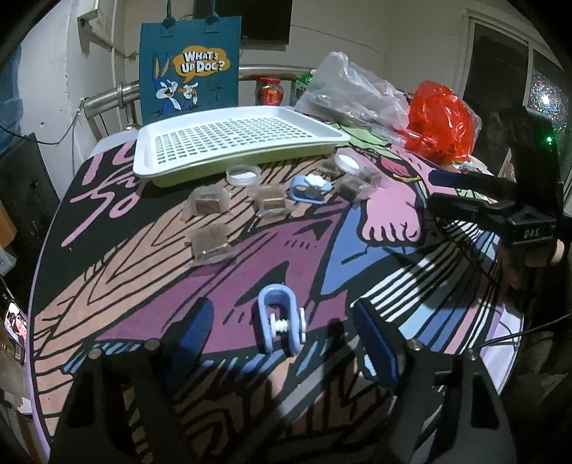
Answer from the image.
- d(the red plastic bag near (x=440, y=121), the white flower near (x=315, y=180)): 41.5 centimeters.
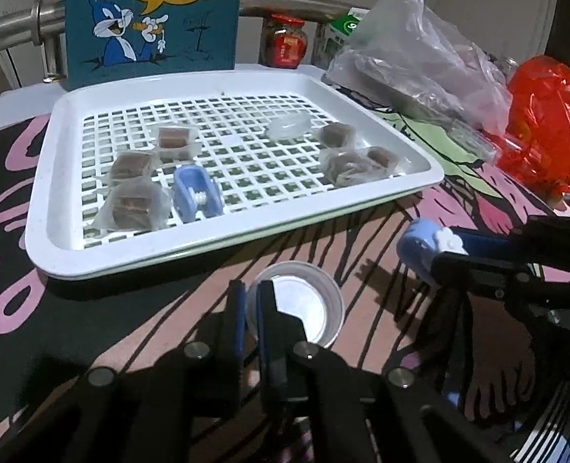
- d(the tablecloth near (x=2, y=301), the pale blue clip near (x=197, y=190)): 14.4 centimeters.
